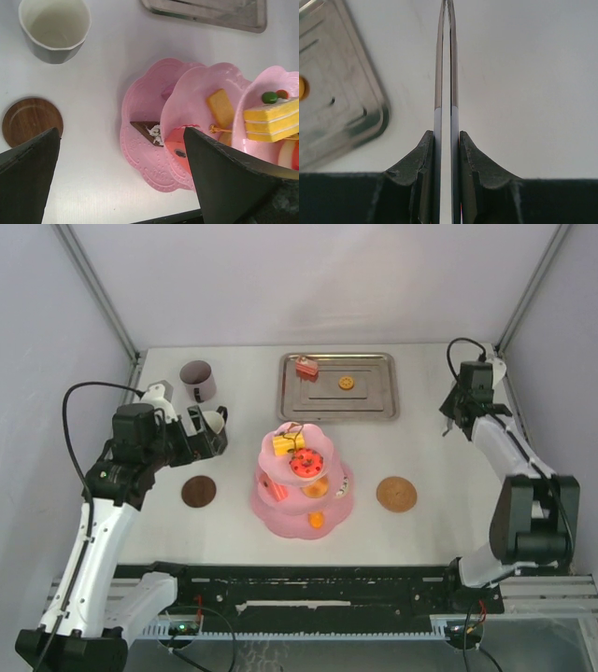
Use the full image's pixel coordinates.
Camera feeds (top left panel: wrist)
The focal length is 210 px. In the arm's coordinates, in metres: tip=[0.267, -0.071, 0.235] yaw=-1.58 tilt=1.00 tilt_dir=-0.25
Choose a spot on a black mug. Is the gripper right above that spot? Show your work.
Black mug: pixel (49, 55)
Going straight down, the gripper lands at: (77, 126)
Error right in the picture ≈ -0.048 m
Error up in the picture ≈ 0.095 m
Picture right, in the arm's axes = (cos(yaw), sin(yaw)) = (cos(-1.58), sin(-1.58)) = (-0.009, -1.000)
Picture up, in the arm's axes = (-sin(yaw), cos(yaw)) = (1.000, -0.009)
Move = error right × picture right + error up × picture up = -0.048 × (-0.009, -1.000) + 0.095 × (1.000, -0.009) = (0.095, 0.047) m
Goal = tip + move = (0.267, -0.071) + (0.095, 0.047) = (0.362, -0.024) m
Length of the move = √(0.095² + 0.047²) = 0.106 m
Lined up (within 0.02 m)? 0.106 ≥ 0.02, so no
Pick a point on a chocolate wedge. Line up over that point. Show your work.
Chocolate wedge: pixel (148, 131)
Going straight down, the gripper lands at: (77, 126)
Error right in the picture ≈ 0.125 m
Error up in the picture ≈ -0.011 m
Picture right, in the arm's axes = (cos(yaw), sin(yaw)) = (cos(-1.58), sin(-1.58)) = (-0.009, -1.000)
Picture up, in the arm's axes = (-sin(yaw), cos(yaw)) = (1.000, -0.009)
Move = error right × picture right + error up × picture up = 0.125 × (-0.009, -1.000) + (-0.011) × (1.000, -0.009) = (-0.012, -0.125) m
Goal = tip + move = (0.267, -0.071) + (-0.012, -0.125) = (0.255, -0.196) m
Length of the move = √((-0.012)² + (-0.125)²) = 0.126 m
Lined up to begin with (within 0.02 m)? 0.126 ≥ 0.02, so no
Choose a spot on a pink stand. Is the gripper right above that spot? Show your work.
Pink stand: pixel (138, 101)
Going straight down, the gripper lands at: (77, 126)
Error right in the picture ≈ 0.110 m
Error up in the picture ≈ 0.046 m
Picture right, in the arm's axes = (cos(yaw), sin(yaw)) = (cos(-1.58), sin(-1.58)) = (-0.009, -1.000)
Picture up, in the arm's axes = (-sin(yaw), cos(yaw)) = (1.000, -0.009)
Move = error right × picture right + error up × picture up = 0.110 × (-0.009, -1.000) + 0.046 × (1.000, -0.009) = (0.045, -0.110) m
Goal = tip + move = (0.267, -0.071) + (0.045, -0.110) = (0.312, -0.181) m
Length of the move = √(0.045² + (-0.110)²) = 0.119 m
Lined up (within 0.02 m)? 0.119 ≥ 0.02, so no
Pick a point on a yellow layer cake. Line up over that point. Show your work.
Yellow layer cake: pixel (278, 117)
Going straight down, the gripper lands at: (77, 126)
Error right in the picture ≈ 0.160 m
Error up in the picture ≈ 0.009 m
Picture right, in the arm's axes = (cos(yaw), sin(yaw)) = (cos(-1.58), sin(-1.58)) = (-0.009, -1.000)
Picture up, in the arm's axes = (-sin(yaw), cos(yaw)) = (1.000, -0.009)
Move = error right × picture right + error up × picture up = 0.160 × (-0.009, -1.000) + 0.009 × (1.000, -0.009) = (0.008, -0.160) m
Goal = tip + move = (0.267, -0.071) + (0.008, -0.160) = (0.275, -0.231) m
Length of the move = √(0.008² + (-0.160)²) = 0.160 m
Lined up to begin with (within 0.02 m)? 0.160 ≥ 0.02, so no
